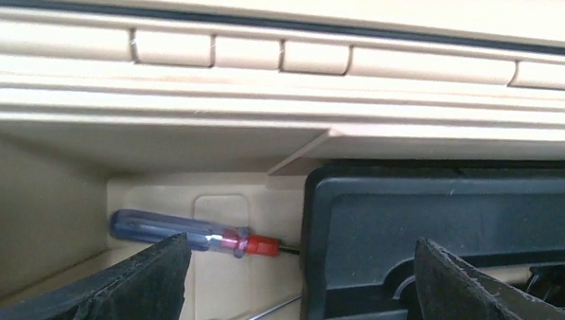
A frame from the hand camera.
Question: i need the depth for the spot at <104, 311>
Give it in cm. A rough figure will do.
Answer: 9 cm.

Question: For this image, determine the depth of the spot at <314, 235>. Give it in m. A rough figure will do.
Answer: 0.18 m.

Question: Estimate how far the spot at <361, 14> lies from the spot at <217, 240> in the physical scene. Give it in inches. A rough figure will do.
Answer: 8 in.

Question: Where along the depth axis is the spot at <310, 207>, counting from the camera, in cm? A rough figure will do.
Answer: 17 cm.

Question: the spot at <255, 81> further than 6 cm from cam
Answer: Yep.

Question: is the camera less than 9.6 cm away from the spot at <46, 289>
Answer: Nope.

